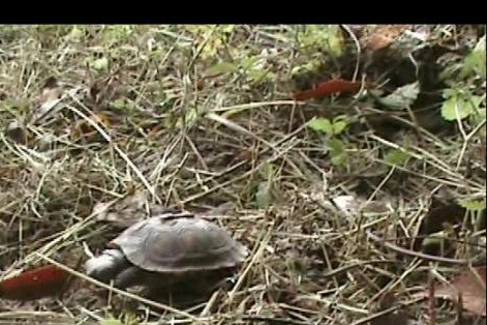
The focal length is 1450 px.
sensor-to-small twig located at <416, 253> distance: 4.2 feet
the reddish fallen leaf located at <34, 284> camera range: 4.4 feet
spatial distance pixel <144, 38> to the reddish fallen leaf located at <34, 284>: 1.6 feet
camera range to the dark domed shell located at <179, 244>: 4.4 feet
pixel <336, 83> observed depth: 5.1 feet
